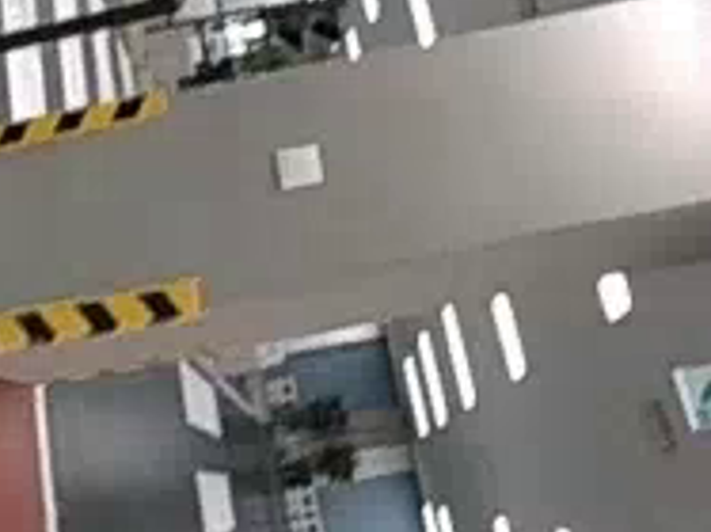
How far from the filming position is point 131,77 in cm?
645.1

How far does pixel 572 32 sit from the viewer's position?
2.608 m

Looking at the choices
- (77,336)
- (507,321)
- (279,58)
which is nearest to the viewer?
(77,336)

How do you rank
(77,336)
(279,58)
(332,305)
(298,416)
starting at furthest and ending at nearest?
(298,416)
(279,58)
(332,305)
(77,336)

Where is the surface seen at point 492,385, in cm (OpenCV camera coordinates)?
(114.5, 103.4, 743.3)

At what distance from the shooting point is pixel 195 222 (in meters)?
2.413

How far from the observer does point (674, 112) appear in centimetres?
253.1

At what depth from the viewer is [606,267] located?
298.5 centimetres

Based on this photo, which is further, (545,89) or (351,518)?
(351,518)

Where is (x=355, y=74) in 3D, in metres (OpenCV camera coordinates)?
(-0.009, -0.593, 2.560)

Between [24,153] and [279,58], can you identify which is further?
[279,58]

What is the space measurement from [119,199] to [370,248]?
767 millimetres

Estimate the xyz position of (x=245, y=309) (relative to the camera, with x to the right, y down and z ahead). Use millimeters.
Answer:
(-347, 134, 2535)

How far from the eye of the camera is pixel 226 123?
8.232 ft

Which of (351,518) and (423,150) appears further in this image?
(351,518)

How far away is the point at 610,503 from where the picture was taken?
526.2 cm

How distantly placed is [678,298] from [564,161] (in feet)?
5.182

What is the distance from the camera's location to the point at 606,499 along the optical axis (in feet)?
17.540

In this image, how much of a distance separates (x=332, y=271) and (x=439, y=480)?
25.657 ft

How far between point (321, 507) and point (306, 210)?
29.538 ft

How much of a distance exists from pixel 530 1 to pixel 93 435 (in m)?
3.303

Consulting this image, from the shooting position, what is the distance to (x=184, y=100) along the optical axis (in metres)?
2.529

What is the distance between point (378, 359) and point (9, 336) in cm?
802.7
